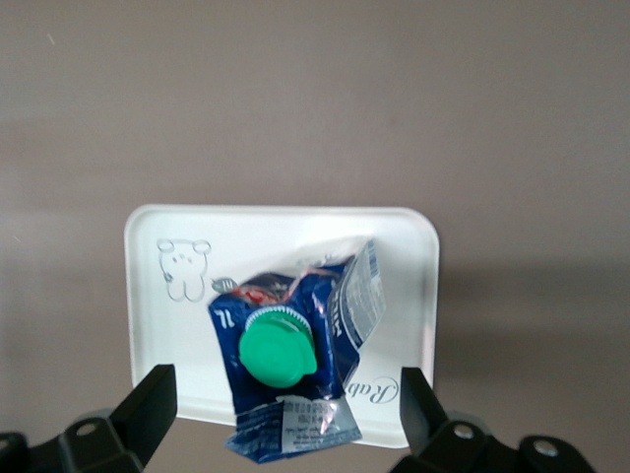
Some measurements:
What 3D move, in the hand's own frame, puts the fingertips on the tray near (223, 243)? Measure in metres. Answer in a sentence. The hand-frame displacement from the fingertips to the tray near (223, 243) is 0.08m to the left, 0.03m up and 0.22m forward.
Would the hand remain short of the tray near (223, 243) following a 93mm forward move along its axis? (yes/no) Yes
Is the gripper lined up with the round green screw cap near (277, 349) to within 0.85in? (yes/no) Yes
